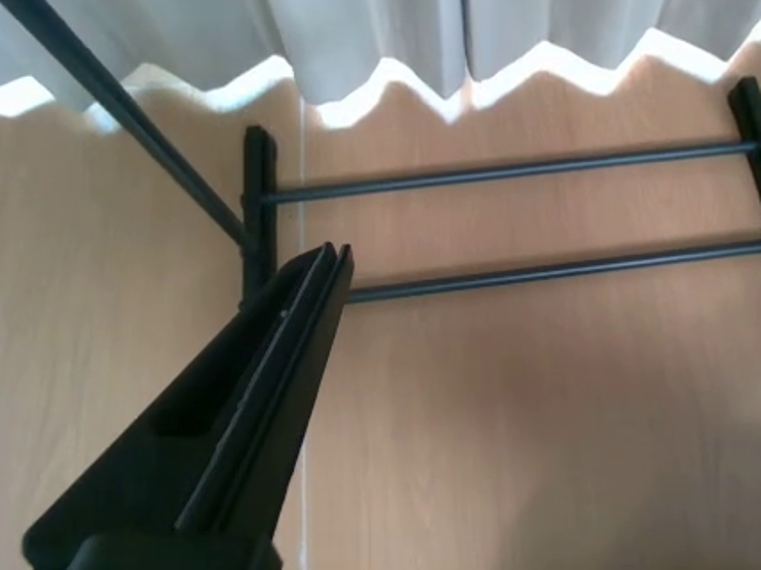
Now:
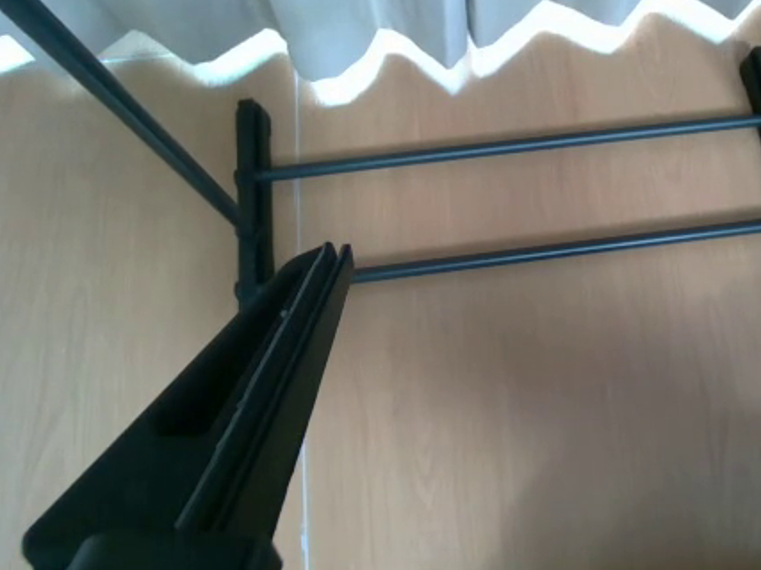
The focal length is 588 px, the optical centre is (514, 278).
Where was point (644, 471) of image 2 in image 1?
[640, 487]
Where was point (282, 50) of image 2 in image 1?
[288, 76]
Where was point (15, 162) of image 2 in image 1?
[28, 186]
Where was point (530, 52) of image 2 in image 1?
[527, 88]
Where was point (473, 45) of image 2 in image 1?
[470, 78]
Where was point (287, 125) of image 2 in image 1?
[293, 151]
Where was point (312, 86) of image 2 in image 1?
[317, 110]
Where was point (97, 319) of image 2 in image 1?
[102, 338]
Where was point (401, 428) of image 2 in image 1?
[401, 445]
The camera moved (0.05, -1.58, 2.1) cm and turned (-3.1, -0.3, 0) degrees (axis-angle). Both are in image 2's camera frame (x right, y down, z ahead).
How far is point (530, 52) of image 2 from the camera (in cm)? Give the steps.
In image 1: (527, 88)
Lens distortion: small
With the camera's turn undone = (527, 88) rotated by (3.1, 0.3, 0) degrees = (530, 52)
Shift in x = 530 - 530 = 0 px, too small to triangulate
Depth by eye: about 92.5 cm
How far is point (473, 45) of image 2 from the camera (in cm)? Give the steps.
In image 1: (470, 78)
Lens distortion: small
With the camera's turn undone = (470, 78) rotated by (3.1, 0.3, 0) degrees = (472, 42)
Shift in y = 42 - 45 = -3 px, too small to triangulate
Depth by eye: about 91.0 cm
